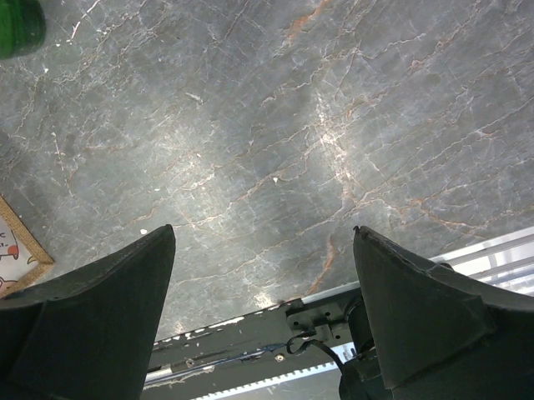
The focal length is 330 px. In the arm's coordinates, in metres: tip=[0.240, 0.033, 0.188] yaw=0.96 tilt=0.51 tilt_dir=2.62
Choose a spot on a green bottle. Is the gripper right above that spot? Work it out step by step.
Green bottle: pixel (22, 27)
Where the gripper would land: (272, 150)
Offset right in the image ≈ -0.194 m
Offset up in the image ≈ 0.103 m
Image right, in the arm's axes = (cos(yaw), sin(yaw)) = (cos(0.96), sin(0.96)) = (0.574, 0.819)
Image up, in the arm's axes = (-sin(yaw), cos(yaw)) = (-0.819, 0.574)
Move = offset right × image right + offset up × image up = -0.194 × (0.574, 0.819) + 0.103 × (-0.819, 0.574) = (-0.196, -0.100) m
Goal = tip + move = (0.240, 0.033) + (-0.196, -0.100) = (0.044, -0.067) m
Distance to move = √((-0.196)² + (-0.100)²) = 0.220 m
Lined up (within 0.02 m)? 0.220 ≥ 0.02, so no
